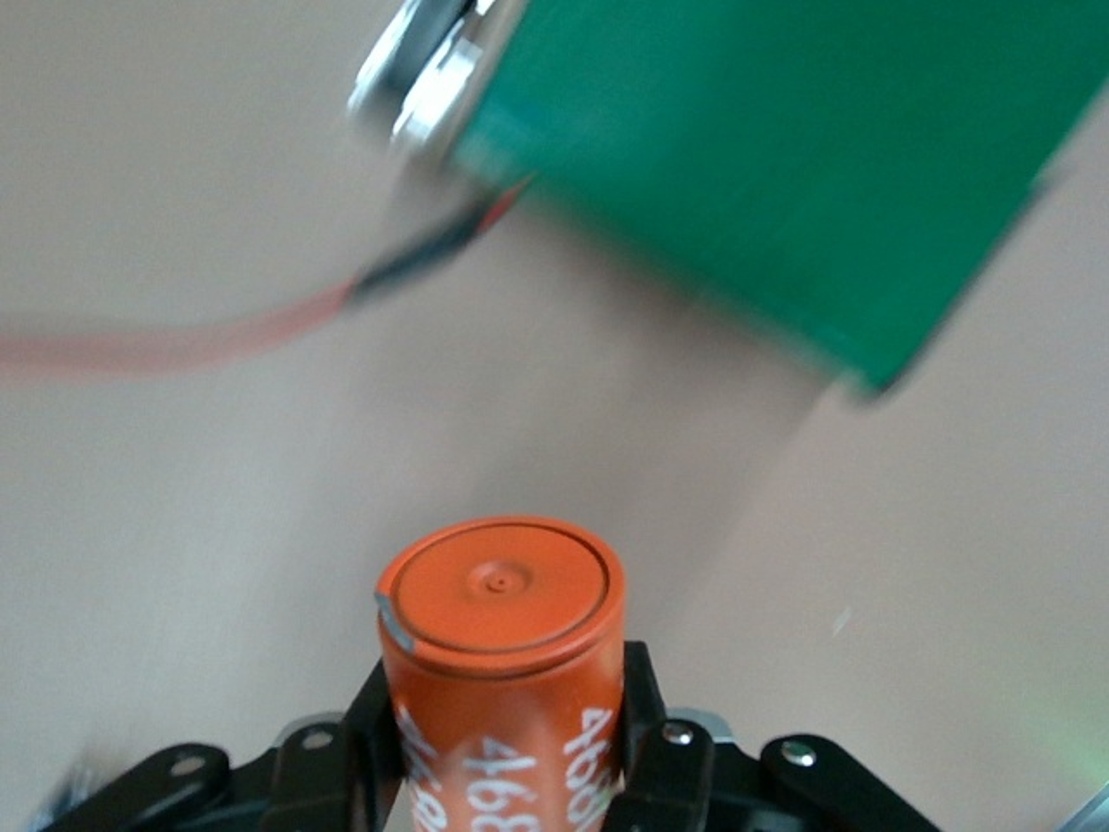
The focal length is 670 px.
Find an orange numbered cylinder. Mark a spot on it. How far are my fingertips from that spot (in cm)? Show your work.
Where the fingertips would meet: at (517, 677), depth ≈ 16.4 cm
Orange numbered cylinder: at (498, 607), depth ≈ 11.3 cm
Forward = object depth - fingertip depth = 11.3 - 16.4 = -5.1 cm
Right of the fingertips ≈ 0.0 cm
Down from the fingertips ≈ -3.1 cm
Straight-line distance = √(forward² + right² + down²) = √((-5.1)² + 0.0² + (-3.1)²) = 6.0 cm
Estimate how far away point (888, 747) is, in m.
0.36
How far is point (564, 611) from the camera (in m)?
0.11
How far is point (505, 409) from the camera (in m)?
0.28
